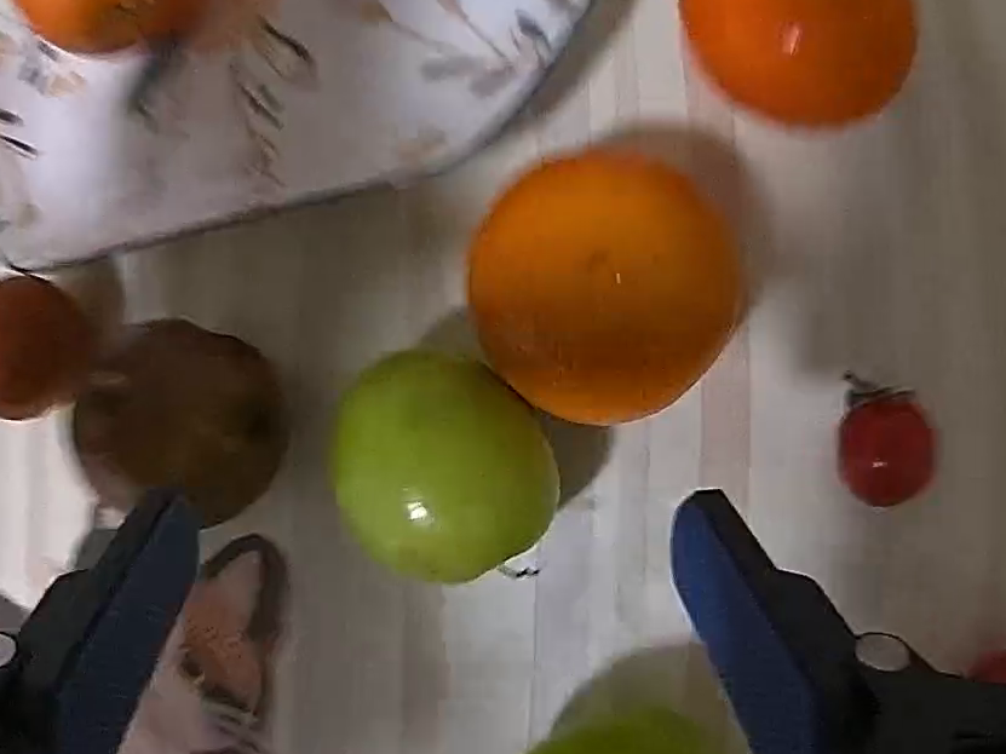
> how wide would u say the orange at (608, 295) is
2.4 in
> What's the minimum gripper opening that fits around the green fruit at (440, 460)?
2.0 in
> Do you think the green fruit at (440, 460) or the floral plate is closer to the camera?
The green fruit
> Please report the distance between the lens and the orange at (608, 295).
6.0 in
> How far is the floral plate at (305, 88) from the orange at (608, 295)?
5.4 in
